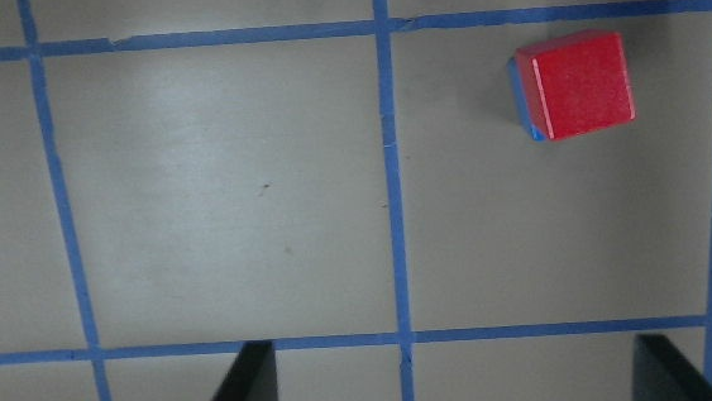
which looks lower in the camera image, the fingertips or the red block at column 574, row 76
the fingertips
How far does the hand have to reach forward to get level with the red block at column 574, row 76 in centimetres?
17.3cm
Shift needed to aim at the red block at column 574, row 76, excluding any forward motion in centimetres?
8.0cm to the right and 7.4cm up
